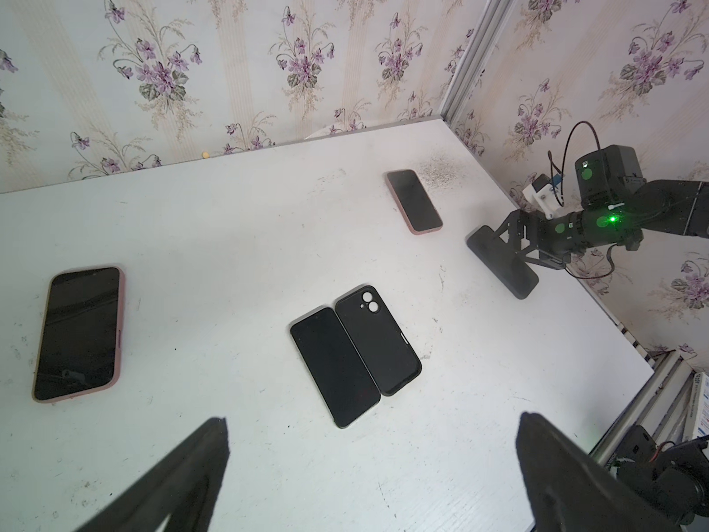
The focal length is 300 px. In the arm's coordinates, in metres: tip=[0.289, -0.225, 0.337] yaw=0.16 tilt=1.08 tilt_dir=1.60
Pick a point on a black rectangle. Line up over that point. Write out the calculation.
Black rectangle: pixel (329, 353)
Going straight down, the gripper lands at: (310, 465)
Error right in the image ≈ 0.012 m
Error up in the image ≈ 0.126 m
Image right, in the arm's axes = (cos(yaw), sin(yaw)) = (cos(0.16), sin(0.16)) = (0.987, 0.159)
Image up, in the arm's axes = (-sin(yaw), cos(yaw)) = (-0.159, 0.987)
Move = error right × image right + error up × image up = 0.012 × (0.987, 0.159) + 0.126 × (-0.159, 0.987) = (-0.008, 0.126) m
Target = tip + move = (0.289, -0.225) + (-0.008, 0.126) = (0.281, -0.099) m
Length of the move = √((-0.008)² + 0.126²) = 0.126 m
Lined up already (within 0.02 m)? 0.126 ≥ 0.02, so no
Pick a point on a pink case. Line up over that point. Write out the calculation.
Pink case: pixel (116, 373)
Going straight down, the gripper lands at: (310, 465)
Error right in the image ≈ -0.234 m
Error up in the image ≈ 0.083 m
Image right, in the arm's axes = (cos(yaw), sin(yaw)) = (cos(0.16), sin(0.16)) = (0.987, 0.159)
Image up, in the arm's axes = (-sin(yaw), cos(yaw)) = (-0.159, 0.987)
Move = error right × image right + error up × image up = -0.234 × (0.987, 0.159) + 0.083 × (-0.159, 0.987) = (-0.244, 0.045) m
Target = tip + move = (0.289, -0.225) + (-0.244, 0.045) = (0.045, -0.180) m
Length of the move = √((-0.244)² + 0.045²) = 0.248 m
Lined up already (within 0.02 m)? 0.248 ≥ 0.02, so no
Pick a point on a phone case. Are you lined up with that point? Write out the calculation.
Phone case: pixel (388, 355)
Going straight down, the gripper lands at: (310, 465)
Error right in the image ≈ 0.099 m
Error up in the image ≈ 0.130 m
Image right, in the arm's axes = (cos(yaw), sin(yaw)) = (cos(0.16), sin(0.16)) = (0.987, 0.159)
Image up, in the arm's axes = (-sin(yaw), cos(yaw)) = (-0.159, 0.987)
Move = error right × image right + error up × image up = 0.099 × (0.987, 0.159) + 0.130 × (-0.159, 0.987) = (0.077, 0.144) m
Target = tip + move = (0.289, -0.225) + (0.077, 0.144) = (0.366, -0.081) m
Length of the move = √(0.077² + 0.144²) = 0.163 m
Lined up (within 0.02 m)? 0.163 ≥ 0.02, so no
